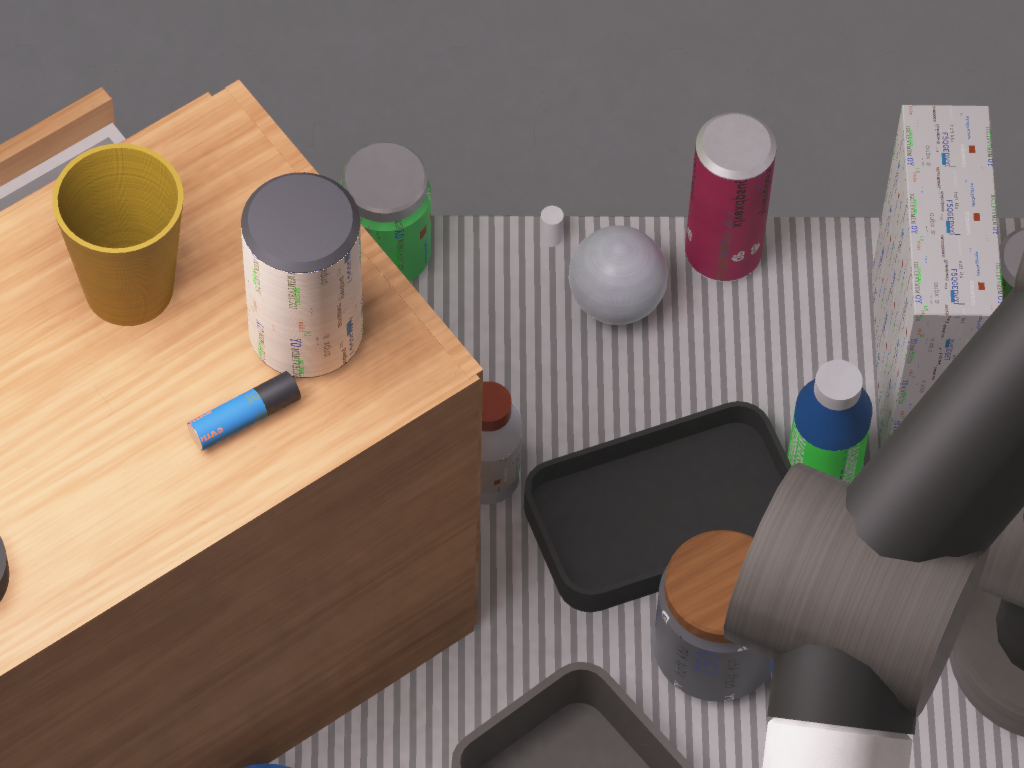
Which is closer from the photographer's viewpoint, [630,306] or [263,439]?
[263,439]

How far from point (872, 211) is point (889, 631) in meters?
1.555

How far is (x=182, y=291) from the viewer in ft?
7.488

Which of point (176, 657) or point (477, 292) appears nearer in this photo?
point (176, 657)

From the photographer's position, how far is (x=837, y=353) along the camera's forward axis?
2.644 meters

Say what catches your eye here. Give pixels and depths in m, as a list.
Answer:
- cup (121, 229): 2.274 m
- box (933, 252): 2.446 m

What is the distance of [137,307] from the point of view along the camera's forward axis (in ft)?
7.378

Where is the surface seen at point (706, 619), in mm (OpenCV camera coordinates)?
(121, 146, 2433)

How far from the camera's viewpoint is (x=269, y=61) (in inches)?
139.98

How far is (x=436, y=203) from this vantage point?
348.1 cm

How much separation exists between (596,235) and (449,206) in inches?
34.27

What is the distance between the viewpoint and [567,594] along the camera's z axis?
2533 mm

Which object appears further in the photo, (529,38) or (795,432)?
(529,38)

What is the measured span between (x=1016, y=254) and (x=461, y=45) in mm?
1128

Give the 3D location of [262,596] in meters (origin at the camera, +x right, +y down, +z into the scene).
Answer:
(-0.146, 0.124, 2.291)

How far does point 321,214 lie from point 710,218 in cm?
50.0

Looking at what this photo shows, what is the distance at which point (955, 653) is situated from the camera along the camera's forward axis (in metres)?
2.503

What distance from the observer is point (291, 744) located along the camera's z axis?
2482mm
